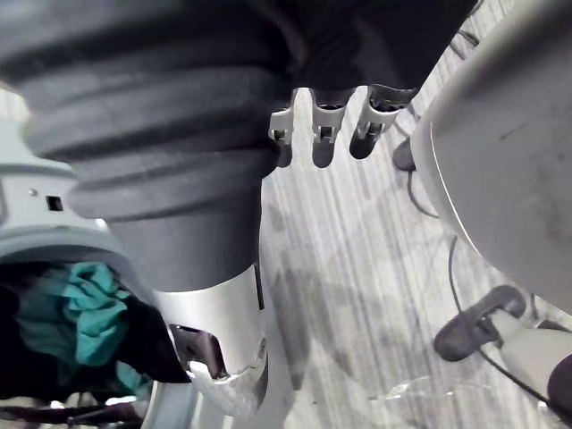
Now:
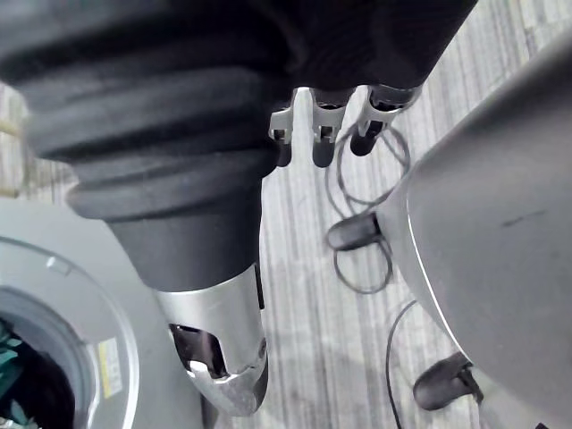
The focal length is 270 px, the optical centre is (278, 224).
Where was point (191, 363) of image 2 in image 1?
on the gripper
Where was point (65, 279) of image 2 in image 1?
hidden
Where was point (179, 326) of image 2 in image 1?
on the gripper
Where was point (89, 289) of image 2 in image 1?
hidden
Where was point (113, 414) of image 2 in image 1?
hidden
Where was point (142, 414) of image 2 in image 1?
hidden
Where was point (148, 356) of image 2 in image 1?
hidden
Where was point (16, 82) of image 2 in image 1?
on the gripper
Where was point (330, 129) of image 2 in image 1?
on the gripper
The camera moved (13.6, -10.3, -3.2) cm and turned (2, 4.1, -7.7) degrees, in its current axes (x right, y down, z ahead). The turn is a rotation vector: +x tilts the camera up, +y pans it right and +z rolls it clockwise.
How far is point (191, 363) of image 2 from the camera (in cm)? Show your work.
Same point in image 1: it moves with the camera, so can't triangulate
Estimated depth ≈ 6.8 cm
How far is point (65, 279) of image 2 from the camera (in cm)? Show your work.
Same point in image 1: hidden, so can't triangulate
Estimated depth ≈ 41.1 cm
